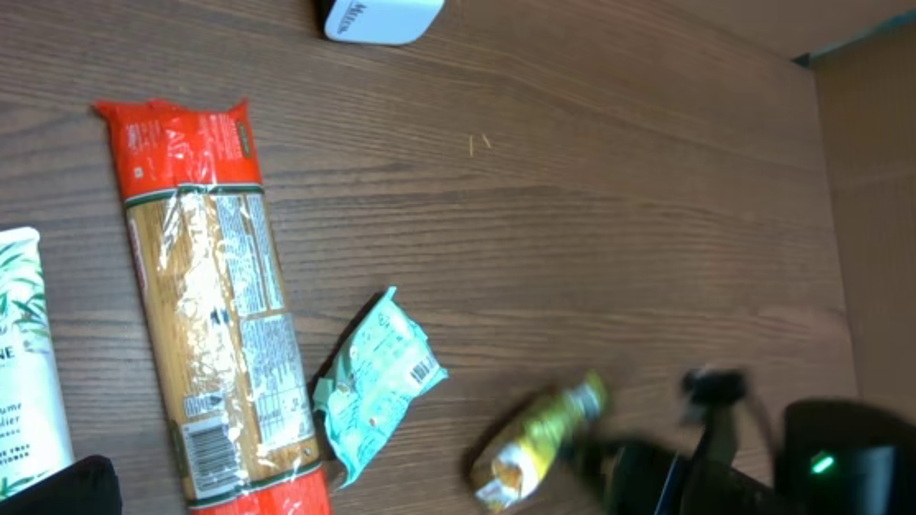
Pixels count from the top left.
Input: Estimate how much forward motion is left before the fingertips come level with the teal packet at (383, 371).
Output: About 9.6 inches
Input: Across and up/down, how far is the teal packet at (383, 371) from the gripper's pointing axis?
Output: Left by 0.2 inches, then down by 5.5 inches
